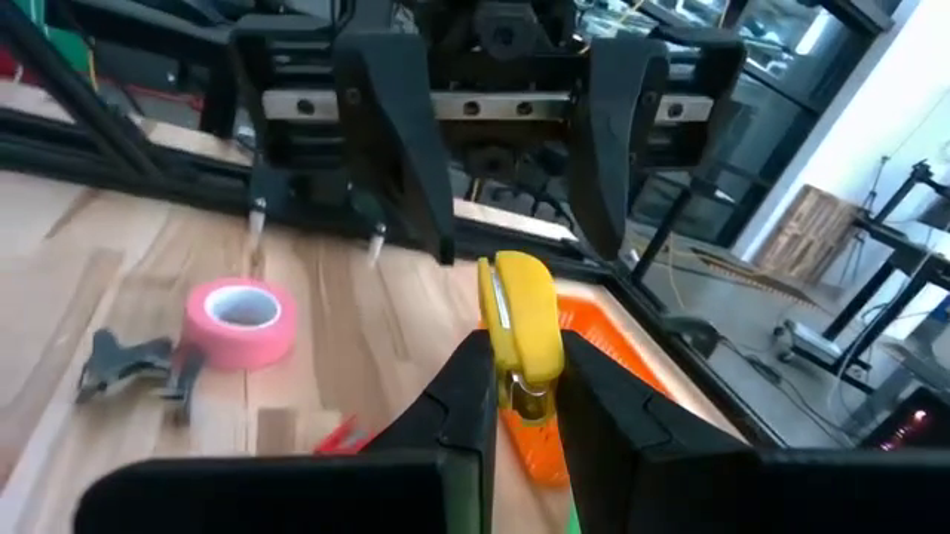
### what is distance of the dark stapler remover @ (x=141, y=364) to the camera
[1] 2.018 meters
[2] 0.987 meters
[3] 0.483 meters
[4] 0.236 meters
4

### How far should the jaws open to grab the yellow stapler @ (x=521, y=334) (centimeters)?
1.4 centimeters

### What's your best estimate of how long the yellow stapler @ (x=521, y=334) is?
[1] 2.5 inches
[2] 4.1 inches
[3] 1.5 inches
3

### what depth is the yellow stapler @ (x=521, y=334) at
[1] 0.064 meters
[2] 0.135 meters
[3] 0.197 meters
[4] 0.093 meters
4

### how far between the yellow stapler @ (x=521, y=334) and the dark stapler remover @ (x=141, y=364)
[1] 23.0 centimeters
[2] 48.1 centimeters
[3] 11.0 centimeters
1

